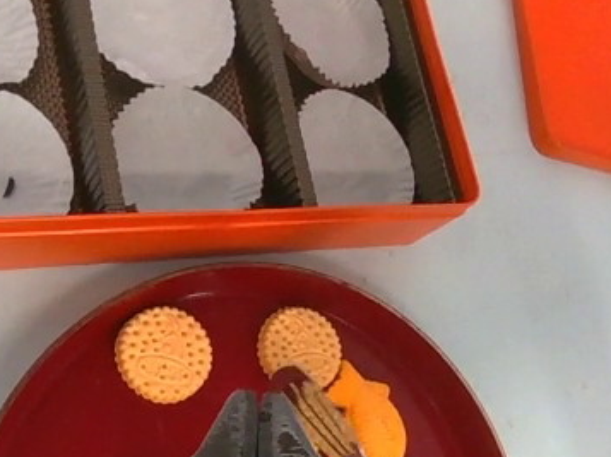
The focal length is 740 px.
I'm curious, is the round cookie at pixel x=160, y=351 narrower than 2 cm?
no

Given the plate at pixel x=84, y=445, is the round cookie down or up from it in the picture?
up

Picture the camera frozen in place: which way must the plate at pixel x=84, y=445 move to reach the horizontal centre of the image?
right

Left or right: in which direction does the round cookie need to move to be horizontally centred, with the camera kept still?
right

